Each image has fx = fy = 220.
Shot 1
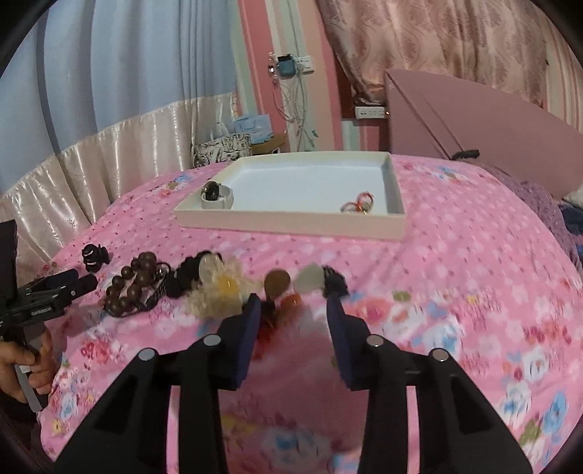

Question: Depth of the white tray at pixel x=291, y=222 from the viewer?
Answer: About 0.265 metres from the camera.

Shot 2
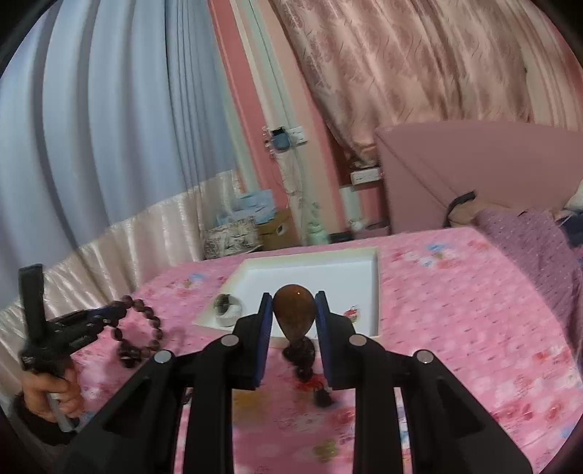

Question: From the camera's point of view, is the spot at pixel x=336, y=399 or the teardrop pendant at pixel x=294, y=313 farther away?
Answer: My answer is the spot at pixel x=336, y=399.

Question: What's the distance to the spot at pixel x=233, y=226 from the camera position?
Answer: Roughly 0.928 metres.

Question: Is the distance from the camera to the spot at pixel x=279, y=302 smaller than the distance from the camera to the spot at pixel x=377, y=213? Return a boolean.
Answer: true

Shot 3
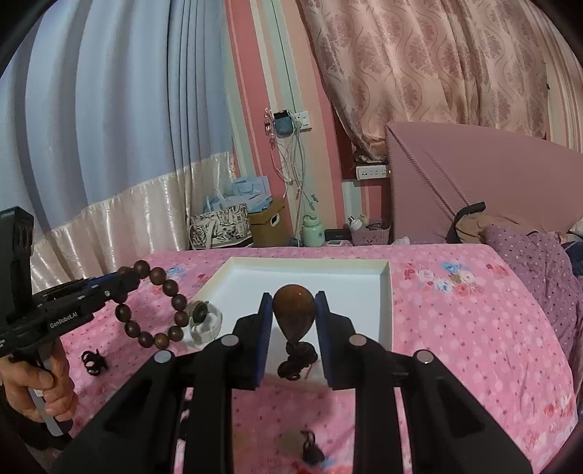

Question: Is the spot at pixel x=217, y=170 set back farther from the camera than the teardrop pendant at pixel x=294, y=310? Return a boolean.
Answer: true

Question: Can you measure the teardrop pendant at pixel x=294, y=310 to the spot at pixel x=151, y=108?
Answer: Close to 0.791 metres.

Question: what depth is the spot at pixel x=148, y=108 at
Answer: About 0.536 metres from the camera.

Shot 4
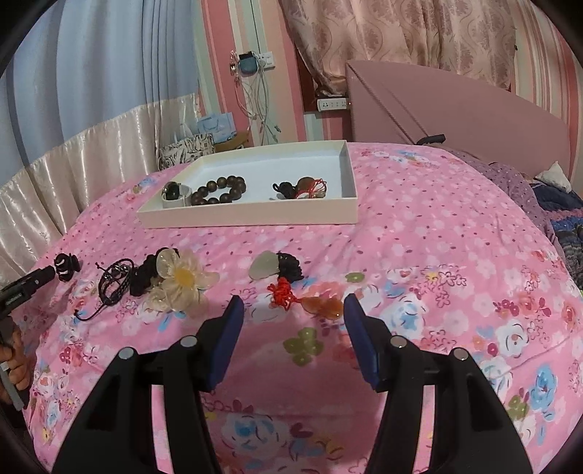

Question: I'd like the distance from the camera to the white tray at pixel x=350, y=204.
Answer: It's roughly 0.233 metres from the lens.

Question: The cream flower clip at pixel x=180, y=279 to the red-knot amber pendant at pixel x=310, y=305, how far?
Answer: roughly 0.111 metres

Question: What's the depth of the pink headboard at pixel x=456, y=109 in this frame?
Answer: 0.763 metres or so.

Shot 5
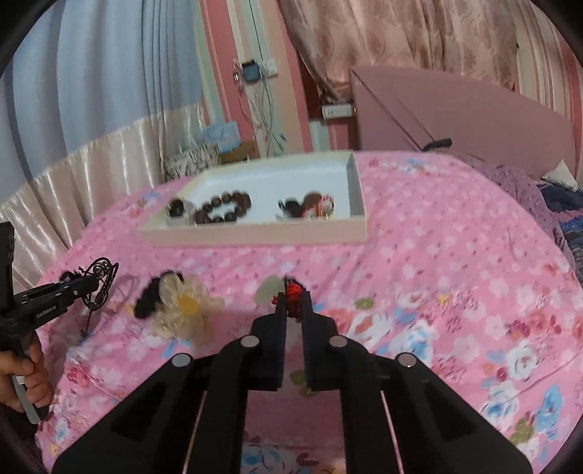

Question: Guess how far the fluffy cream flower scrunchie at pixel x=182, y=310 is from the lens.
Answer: Approximately 0.166 metres.

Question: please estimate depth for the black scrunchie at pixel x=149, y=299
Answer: I'd say 0.180 metres.

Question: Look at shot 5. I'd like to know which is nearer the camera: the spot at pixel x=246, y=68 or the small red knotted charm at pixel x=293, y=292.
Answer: The small red knotted charm at pixel x=293, y=292.

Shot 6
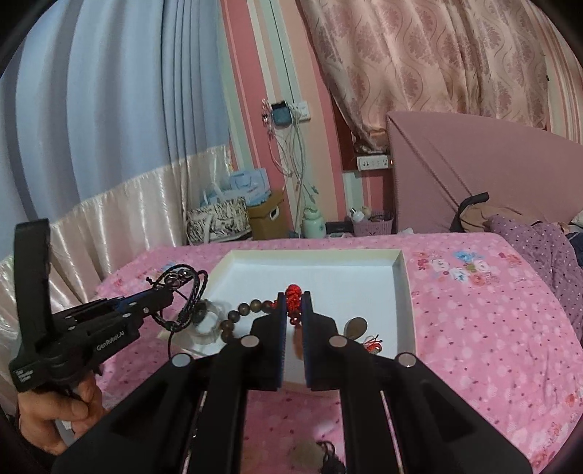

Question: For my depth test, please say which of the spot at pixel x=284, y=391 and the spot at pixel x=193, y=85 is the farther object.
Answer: The more distant is the spot at pixel x=193, y=85.

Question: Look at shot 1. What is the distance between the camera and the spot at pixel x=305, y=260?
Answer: Close to 0.234 metres.

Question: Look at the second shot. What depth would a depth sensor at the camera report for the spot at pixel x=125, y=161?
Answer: 0.566 metres from the camera.

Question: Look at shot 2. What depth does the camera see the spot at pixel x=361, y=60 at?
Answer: The camera is 0.773 metres from the spot at pixel x=361, y=60.

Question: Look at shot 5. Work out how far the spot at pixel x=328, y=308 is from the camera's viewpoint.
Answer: 0.178 metres, roughly.

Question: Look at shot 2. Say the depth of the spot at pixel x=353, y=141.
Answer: Roughly 1.000 metres.

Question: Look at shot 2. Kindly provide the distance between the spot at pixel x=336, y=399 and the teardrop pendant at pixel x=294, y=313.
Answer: About 0.191 metres apart.

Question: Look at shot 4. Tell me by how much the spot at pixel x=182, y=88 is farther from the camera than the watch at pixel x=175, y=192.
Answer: Something like 0.549 metres.

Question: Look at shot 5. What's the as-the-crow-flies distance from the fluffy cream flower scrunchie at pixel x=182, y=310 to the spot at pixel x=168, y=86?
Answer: ~1.002 metres

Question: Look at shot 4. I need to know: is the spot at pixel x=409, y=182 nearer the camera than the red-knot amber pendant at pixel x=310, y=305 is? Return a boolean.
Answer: false

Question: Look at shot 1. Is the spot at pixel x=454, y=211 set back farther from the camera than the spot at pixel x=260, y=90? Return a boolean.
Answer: false

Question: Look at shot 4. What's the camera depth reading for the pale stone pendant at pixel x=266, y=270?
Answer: Estimated at 0.209 metres.

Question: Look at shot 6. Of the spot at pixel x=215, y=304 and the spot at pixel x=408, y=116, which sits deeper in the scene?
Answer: Farther: the spot at pixel x=408, y=116

